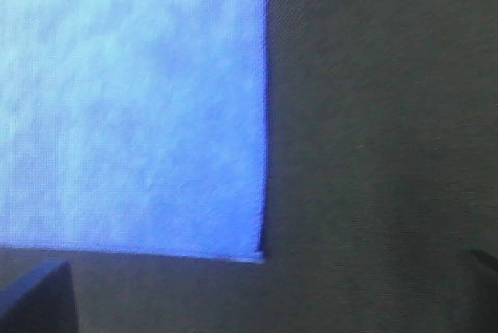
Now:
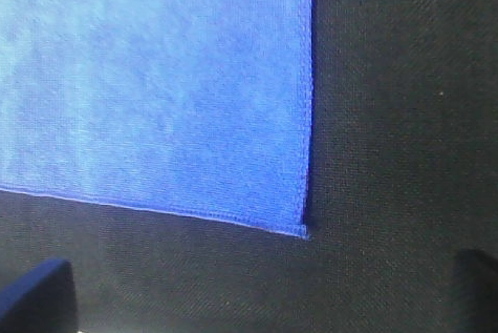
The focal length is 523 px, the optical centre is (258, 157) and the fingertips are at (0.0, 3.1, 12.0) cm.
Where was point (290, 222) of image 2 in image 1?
[249, 250]
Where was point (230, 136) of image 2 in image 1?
[200, 185]
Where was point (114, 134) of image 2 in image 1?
[99, 188]
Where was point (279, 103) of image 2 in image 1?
[240, 157]
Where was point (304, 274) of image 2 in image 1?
[259, 297]
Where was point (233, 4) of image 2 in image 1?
[206, 84]
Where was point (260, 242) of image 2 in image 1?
[222, 272]
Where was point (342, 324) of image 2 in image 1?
out of view
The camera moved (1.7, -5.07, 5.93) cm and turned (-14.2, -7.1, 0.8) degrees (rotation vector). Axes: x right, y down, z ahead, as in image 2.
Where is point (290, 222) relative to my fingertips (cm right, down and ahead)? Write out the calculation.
In image 1: (249, 250)
Lens distortion: small
Corrected for the turn = (249, 250) rotated by (14.2, 7.1, -0.8) degrees = (314, 119)
Disparity in y = 119 − 222 = -103 px
Pixels from centre = 119 − 157 = -38 px
Depth = (focal length × move down − pixels from centre × move ahead) / disparity = (523 × (-5.07) − (-38) × 5.93) / (-103) = (-2651.61 − (-225.34)) / (-103) = -2426.27 / (-103) = 23.6 cm
Right of the camera = (x − centre x) × depth / focal length = (290 − 258) × 23.6 / 523 = 1.4 cm
Down from the camera = (y − centre y) × depth / focal length = (222 − 157) × 23.6 / 523 = 2.9 cm
Offset = (right, down, depth) − fingertips = (1.4, 2.9, 23.6) − (0.0, 3.1, 12.0) = (1.4, -0.2, 11.6) cm
Between the fingers? no
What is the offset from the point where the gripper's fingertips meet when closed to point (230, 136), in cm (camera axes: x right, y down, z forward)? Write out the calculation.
In image 1: (200, 185)
Lens distortion: small
Corrected for the turn = (200, 185) rotated by (14.2, 7.1, -0.8) degrees = (264, 54)
Disparity in y = 54 − 136 = -82 px
Pixels from centre = 54 − 157 = -103 px
Depth = (focal length × move down − pixels from centre × move ahead) / disparity = (523 × (-5.07) − (-103) × 5.93) / (-82) = (-2651.61 − (-610.79)) / (-82) = -2040.82 / (-82) = 24.9 cm
Right of the camera = (x − centre x) × depth / focal length = (230 − 258) × 24.9 / 523 = -1.3 cm
Down from the camera = (y − centre y) × depth / focal length = (136 − 157) × 24.9 / 523 = -1.0 cm
Offset = (right, down, depth) − fingertips = (-1.3, -1.0, 24.9) − (0.0, 3.1, 12.0) = (-1.3, -4.1, 12.9) cm
Between the fingers? no
